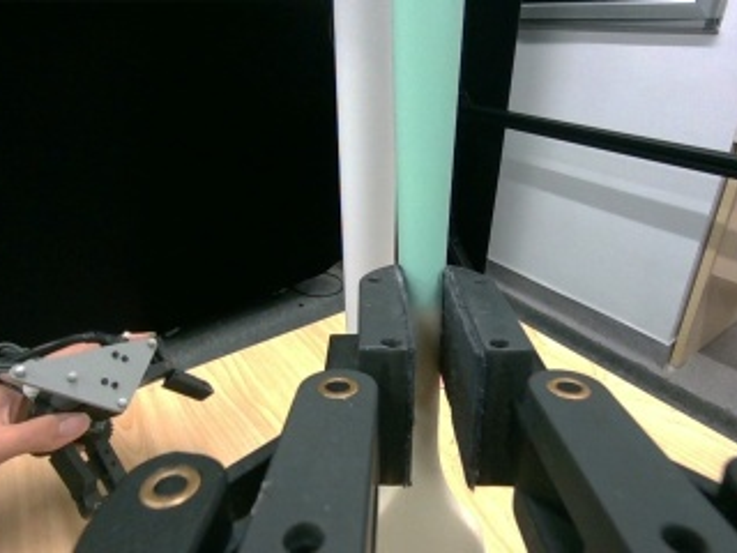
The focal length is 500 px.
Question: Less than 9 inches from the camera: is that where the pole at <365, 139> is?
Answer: Yes

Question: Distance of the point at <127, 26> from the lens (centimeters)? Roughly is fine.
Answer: Close to 111 centimeters.

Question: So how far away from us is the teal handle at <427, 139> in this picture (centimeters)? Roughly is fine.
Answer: Looks like 8 centimeters.

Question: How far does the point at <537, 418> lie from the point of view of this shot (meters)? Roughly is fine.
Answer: The camera is 0.07 meters from the point at <537, 418>.

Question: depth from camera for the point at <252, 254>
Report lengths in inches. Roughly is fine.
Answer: That's 61 inches.

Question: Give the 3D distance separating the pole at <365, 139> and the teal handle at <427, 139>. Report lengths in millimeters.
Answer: It comes to 64 millimeters.

